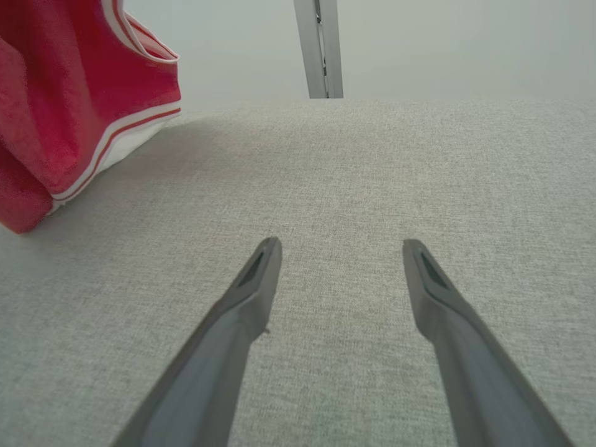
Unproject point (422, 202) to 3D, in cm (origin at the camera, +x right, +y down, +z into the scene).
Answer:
(7.9, -1.4, 19.0)

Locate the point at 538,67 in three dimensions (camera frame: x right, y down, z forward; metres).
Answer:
(0.431, -0.280, 0.502)

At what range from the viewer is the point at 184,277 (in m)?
0.182

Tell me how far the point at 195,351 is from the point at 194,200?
179 millimetres

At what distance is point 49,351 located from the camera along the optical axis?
169 mm

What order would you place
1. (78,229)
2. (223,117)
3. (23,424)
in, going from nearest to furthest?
(23,424) < (78,229) < (223,117)

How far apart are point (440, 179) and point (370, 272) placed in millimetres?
92

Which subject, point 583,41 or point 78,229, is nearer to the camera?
point 78,229

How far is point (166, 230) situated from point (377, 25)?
21.05 inches

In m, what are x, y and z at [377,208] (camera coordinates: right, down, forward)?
(0.051, -0.009, 0.192)

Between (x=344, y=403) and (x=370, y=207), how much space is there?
0.371ft

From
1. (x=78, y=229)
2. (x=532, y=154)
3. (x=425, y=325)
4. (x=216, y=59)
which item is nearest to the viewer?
(x=425, y=325)

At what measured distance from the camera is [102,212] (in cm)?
24.5

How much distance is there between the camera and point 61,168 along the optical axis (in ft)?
0.698

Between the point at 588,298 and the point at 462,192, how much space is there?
8.8cm

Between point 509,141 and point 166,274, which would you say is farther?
point 509,141

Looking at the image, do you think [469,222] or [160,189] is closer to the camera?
[469,222]

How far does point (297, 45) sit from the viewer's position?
0.595m

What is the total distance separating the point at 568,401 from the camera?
10.7cm

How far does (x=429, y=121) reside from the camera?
26.9 centimetres

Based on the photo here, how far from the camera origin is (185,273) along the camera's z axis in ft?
0.604

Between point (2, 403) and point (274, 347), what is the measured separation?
0.445 ft

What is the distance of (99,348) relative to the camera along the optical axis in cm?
16.3
